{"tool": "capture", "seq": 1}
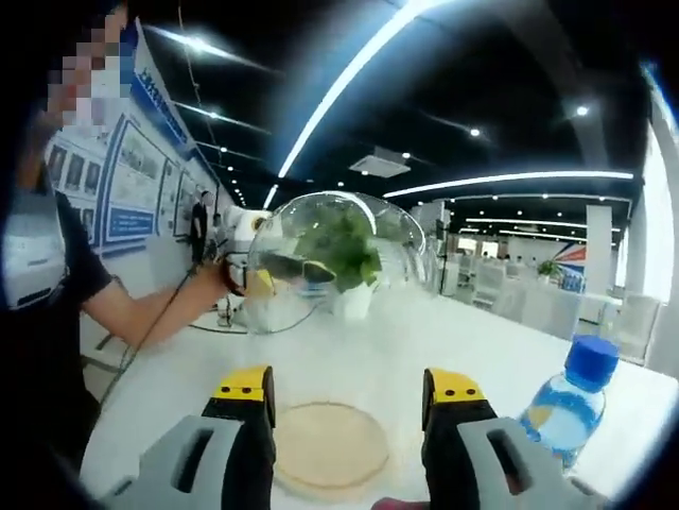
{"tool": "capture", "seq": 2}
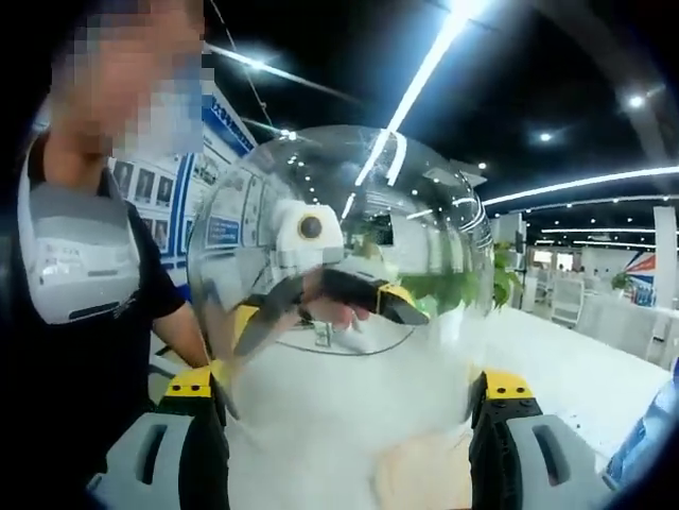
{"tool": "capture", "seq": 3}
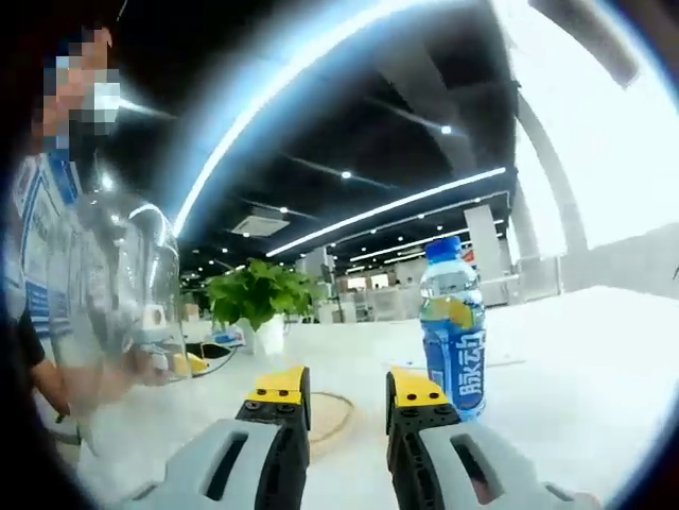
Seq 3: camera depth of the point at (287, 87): 1.71 m.
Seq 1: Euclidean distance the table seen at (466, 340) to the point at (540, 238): 4.62 m.
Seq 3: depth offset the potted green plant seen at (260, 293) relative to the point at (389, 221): -4.30 m.
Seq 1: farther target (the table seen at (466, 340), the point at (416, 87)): The point at (416, 87).
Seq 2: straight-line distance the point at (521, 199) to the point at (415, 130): 2.78 m.
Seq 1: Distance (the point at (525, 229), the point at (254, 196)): 6.64 m.
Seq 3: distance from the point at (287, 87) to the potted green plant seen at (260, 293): 2.19 m.
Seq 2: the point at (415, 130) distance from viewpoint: 2.84 m.
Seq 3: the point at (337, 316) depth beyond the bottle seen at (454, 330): 3.89 m.
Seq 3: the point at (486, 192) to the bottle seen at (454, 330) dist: 4.97 m.
